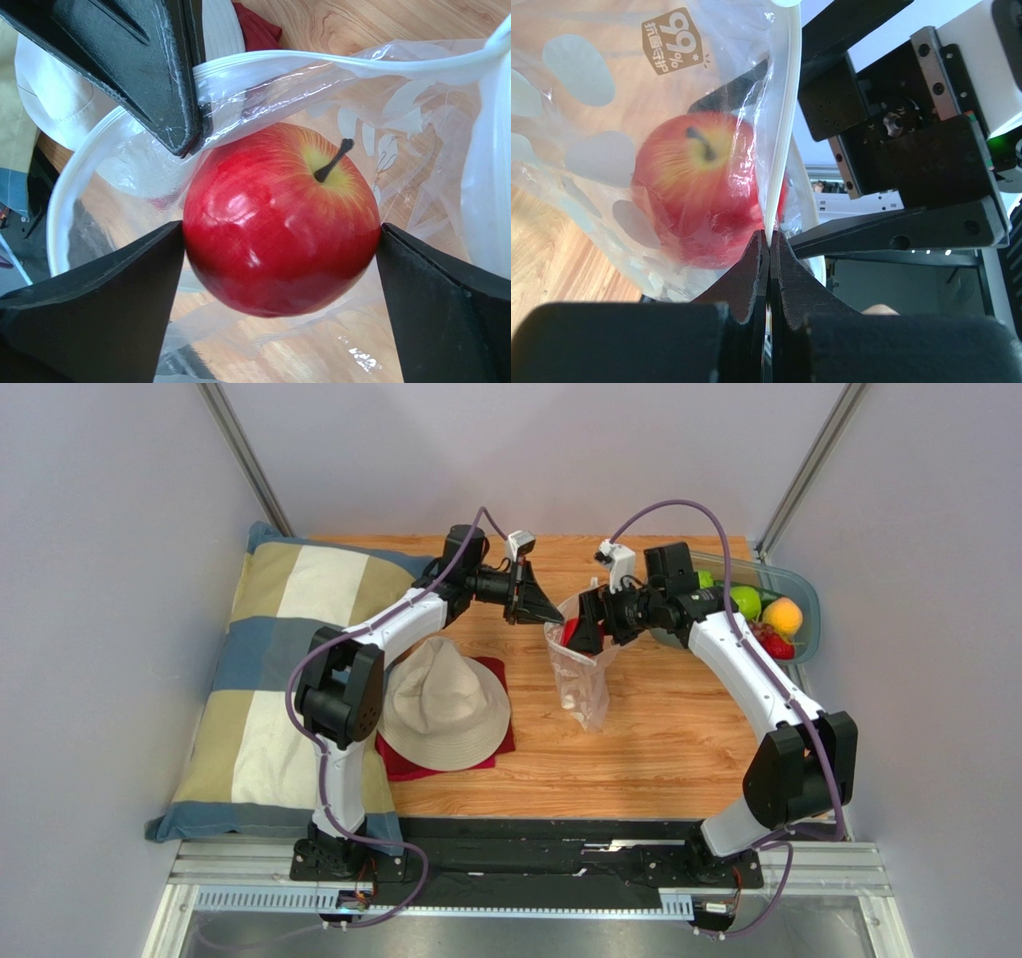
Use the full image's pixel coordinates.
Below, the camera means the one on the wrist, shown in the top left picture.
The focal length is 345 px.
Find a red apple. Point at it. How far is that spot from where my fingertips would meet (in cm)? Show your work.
Where the fingertips would meet: pixel (276, 230), depth ~ 14.9 cm
Red apple: pixel (278, 219), depth ~ 11.5 cm
Ahead = object depth - fingertip depth = 11.5 - 14.9 = -3.4 cm
Right of the fingertips ~ 0.1 cm
Down from the fingertips ~ -0.7 cm
Distance = sqrt(ahead**2 + right**2 + down**2) = sqrt((-3.4)**2 + 0.1**2 + (-0.7)**2) = 3.5 cm
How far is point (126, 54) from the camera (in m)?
0.112
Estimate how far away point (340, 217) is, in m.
0.121
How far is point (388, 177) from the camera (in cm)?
31.0
